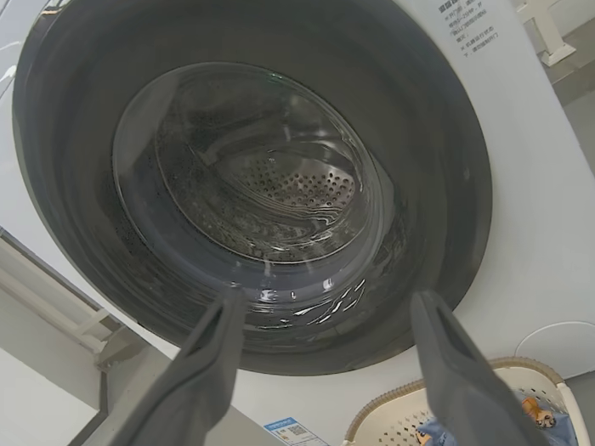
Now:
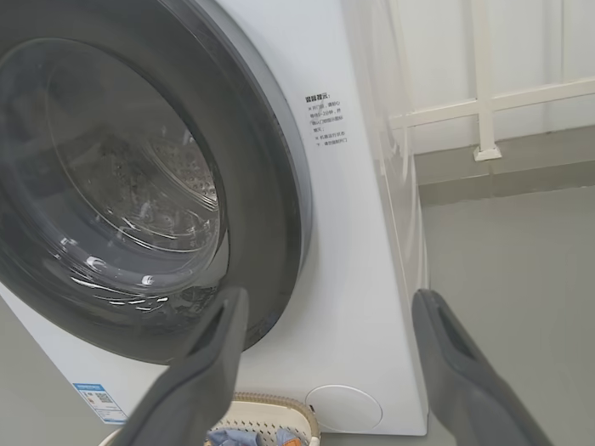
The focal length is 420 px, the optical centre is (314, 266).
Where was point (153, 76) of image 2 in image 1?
[278, 60]
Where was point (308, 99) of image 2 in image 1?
[441, 9]
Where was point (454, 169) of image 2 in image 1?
hidden
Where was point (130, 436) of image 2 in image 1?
on the gripper
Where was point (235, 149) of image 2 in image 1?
[388, 92]
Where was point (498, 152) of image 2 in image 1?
[570, 47]
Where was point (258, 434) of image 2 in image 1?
hidden
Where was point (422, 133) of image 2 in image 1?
hidden
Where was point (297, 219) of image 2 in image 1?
[480, 139]
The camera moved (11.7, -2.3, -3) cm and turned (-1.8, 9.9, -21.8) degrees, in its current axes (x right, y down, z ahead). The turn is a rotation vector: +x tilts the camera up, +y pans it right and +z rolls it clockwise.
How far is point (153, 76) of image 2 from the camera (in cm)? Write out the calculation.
Match in image 1: (278, 60)
Lens distortion: small
Corrected for the turn = (278, 60) rotated by (1.8, -9.9, 21.8) degrees = (289, 28)
Parallax in x = 289 - 153 = 136 px
Pixels from centre = 289 - 314 = -25 px
Depth = (focal length * move right - pixels from centre * move ahead) / parallax = (420 * 11.7 - (-25) * (-3)) / 136 = (4914 - 75) / 136 = 4839 / 136 = 35.6 cm
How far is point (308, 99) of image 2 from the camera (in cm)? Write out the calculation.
Match in image 1: (441, 9)
Lens distortion: small
Corrected for the turn = (441, 9) rotated by (1.8, -9.9, 21.8) degrees = (452, 56)
Parallax in x = 452 - 308 = 144 px
Pixels from centre = 452 - 314 = 138 px
Depth = (focal length * move right - pixels from centre * move ahead) / parallax = (420 * 11.7 - 138 * (-3)) / 144 = (4914 - (-414)) / 144 = 5328 / 144 = 37.0 cm
